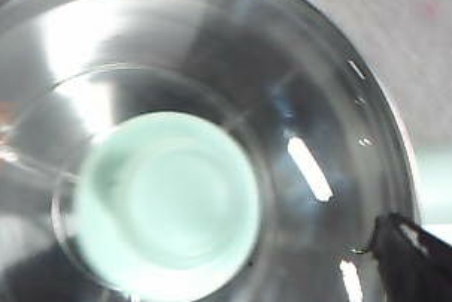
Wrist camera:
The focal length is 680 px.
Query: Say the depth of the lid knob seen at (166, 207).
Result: 6.1 inches
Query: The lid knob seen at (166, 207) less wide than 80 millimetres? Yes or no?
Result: yes
